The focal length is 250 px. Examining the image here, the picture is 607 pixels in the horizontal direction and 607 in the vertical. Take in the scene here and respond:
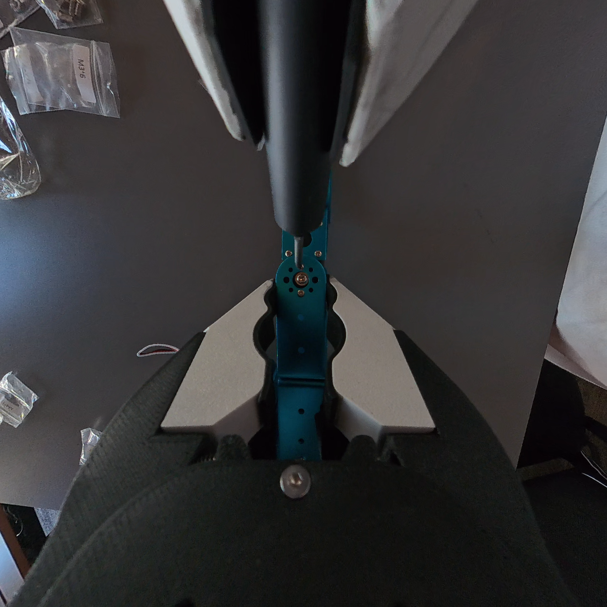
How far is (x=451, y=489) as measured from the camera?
52mm

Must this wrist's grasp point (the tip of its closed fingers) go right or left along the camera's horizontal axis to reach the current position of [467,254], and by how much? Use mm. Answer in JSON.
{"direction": "right", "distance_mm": 116}

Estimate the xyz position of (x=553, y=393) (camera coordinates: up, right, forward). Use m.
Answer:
(-0.287, 0.794, 0.810)

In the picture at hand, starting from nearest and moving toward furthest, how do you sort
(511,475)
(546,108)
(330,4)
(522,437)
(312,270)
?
(330,4)
(511,475)
(312,270)
(546,108)
(522,437)

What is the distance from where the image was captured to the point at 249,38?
0.04m

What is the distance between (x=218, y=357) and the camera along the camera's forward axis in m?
0.08

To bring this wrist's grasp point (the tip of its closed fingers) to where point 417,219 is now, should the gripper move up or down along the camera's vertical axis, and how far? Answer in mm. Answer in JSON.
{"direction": "up", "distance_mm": 44}

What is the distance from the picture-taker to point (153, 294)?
21.7 cm

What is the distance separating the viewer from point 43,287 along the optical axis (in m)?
0.23

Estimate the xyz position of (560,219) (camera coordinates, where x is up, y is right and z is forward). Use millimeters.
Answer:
(55, 168, 166)

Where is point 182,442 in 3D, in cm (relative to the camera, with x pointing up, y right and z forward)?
(-3.3, -2.9, 6.1)

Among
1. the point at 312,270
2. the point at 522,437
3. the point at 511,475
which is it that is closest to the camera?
the point at 511,475

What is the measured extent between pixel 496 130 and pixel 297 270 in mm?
157

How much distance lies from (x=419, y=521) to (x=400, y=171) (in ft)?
0.60

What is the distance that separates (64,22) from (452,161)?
0.888ft

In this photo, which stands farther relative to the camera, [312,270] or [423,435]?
[312,270]

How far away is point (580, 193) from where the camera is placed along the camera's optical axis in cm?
16.1

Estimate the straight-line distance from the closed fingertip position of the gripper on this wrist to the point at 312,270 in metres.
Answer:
0.03

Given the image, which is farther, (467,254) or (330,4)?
(467,254)

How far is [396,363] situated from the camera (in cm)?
8.1

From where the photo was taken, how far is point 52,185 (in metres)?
0.20

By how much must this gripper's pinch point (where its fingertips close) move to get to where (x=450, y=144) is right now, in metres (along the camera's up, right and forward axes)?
(0.087, 0.094, 0.010)

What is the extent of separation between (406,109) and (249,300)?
0.16m

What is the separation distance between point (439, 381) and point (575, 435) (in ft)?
4.00

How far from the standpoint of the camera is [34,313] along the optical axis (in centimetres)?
23.6

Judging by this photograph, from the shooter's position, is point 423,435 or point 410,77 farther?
point 423,435

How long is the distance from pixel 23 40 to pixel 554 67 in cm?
33.1
